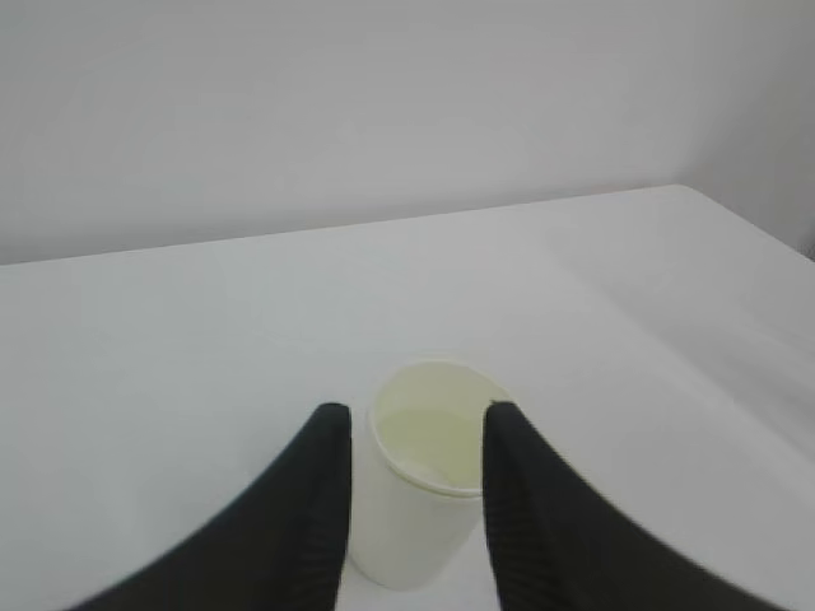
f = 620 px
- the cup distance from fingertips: 16 centimetres
